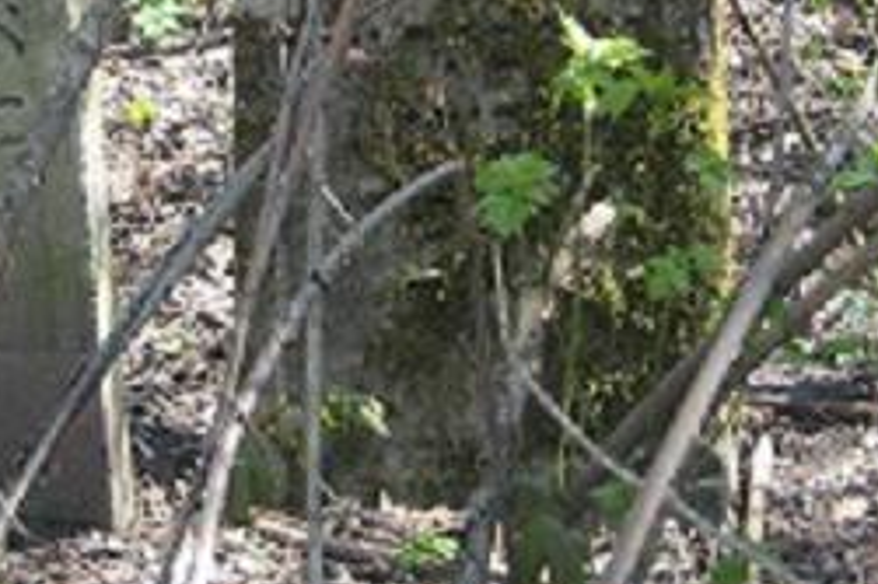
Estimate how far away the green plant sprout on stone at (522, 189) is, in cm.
330.7
